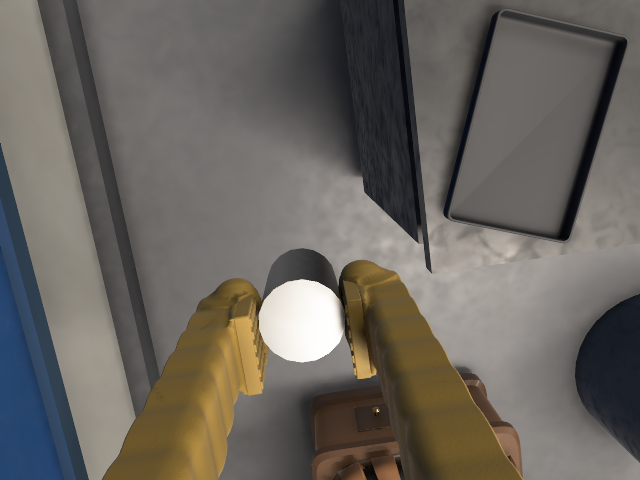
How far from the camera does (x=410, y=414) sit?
0.12 m

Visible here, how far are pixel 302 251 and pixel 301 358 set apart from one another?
0.204 ft

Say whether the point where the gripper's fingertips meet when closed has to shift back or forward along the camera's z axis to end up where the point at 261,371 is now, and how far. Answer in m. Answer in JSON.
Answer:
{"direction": "back", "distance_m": 0.029}

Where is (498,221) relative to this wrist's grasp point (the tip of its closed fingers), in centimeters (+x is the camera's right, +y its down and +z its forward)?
(20.7, -5.5, 34.8)

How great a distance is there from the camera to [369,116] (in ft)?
3.33

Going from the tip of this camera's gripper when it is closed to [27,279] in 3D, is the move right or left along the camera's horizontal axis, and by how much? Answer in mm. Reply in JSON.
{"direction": "left", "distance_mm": 482}

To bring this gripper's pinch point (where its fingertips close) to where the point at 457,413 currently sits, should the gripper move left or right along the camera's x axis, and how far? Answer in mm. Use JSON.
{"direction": "right", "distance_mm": 38}

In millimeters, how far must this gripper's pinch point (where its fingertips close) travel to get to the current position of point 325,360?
1371

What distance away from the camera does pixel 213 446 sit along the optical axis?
143mm

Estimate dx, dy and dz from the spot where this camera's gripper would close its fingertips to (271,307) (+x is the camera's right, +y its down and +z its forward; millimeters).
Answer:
(-12, -7, -19)

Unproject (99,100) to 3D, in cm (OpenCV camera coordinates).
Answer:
(-59.3, -37.5, 139.5)

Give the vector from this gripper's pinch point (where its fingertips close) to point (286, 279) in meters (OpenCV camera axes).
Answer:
(-0.006, -0.018, -0.016)

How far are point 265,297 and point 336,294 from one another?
2.9 cm

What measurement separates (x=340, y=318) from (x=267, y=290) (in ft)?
0.11

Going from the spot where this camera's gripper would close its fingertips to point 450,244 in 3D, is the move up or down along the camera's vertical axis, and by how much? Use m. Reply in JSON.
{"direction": "up", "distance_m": 0.029}

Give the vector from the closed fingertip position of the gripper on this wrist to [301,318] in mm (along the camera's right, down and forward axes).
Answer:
(0, -2, -17)

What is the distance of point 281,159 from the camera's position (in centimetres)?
144.0

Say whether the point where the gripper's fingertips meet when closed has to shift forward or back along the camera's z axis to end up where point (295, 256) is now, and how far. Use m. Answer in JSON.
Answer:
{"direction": "forward", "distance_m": 0.022}

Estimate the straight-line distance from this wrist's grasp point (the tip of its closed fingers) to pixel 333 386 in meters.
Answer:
1.41

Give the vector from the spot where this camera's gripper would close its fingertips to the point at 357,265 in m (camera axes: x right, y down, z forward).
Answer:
(0.023, -0.023, -0.010)
